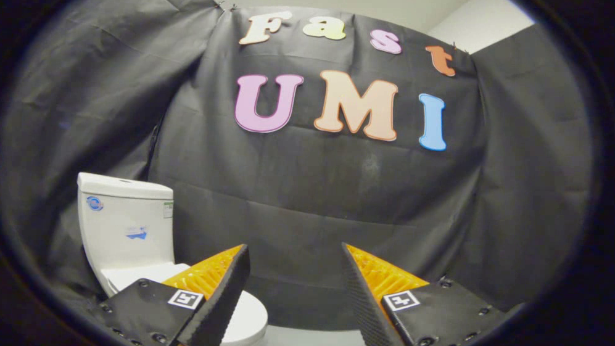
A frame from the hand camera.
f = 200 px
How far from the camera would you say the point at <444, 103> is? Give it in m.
0.750
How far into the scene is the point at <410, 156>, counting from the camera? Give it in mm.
734
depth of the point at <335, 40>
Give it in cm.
76.9
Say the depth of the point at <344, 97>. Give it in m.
0.742
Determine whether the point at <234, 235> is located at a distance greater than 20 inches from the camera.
yes
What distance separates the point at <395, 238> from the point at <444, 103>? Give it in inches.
29.2
